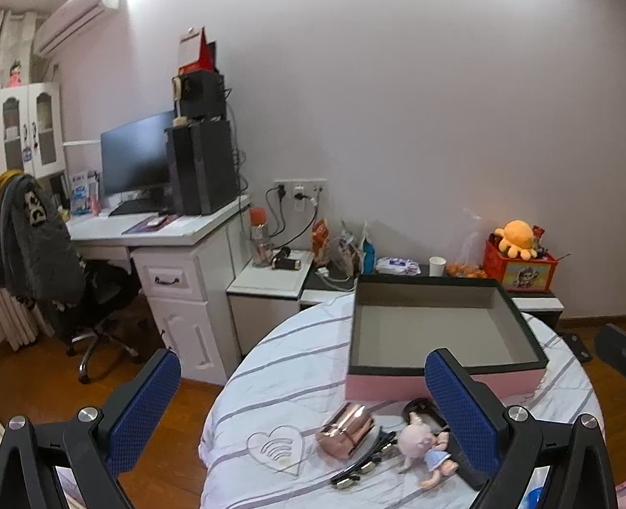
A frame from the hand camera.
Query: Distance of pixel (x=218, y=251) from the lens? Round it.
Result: Roughly 108 centimetres from the viewpoint.
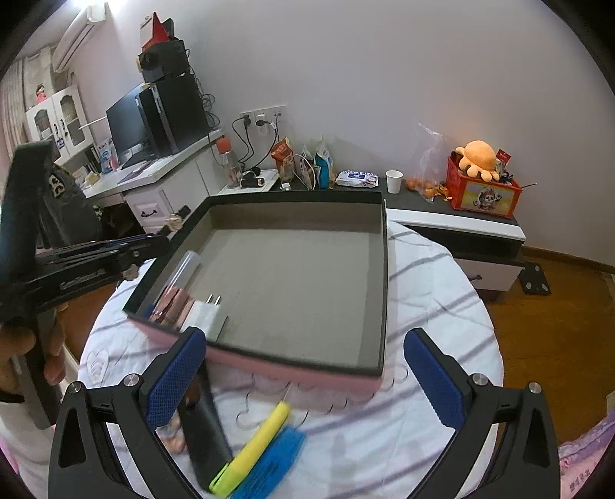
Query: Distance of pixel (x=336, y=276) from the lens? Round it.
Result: Roughly 28 centimetres from the viewpoint.
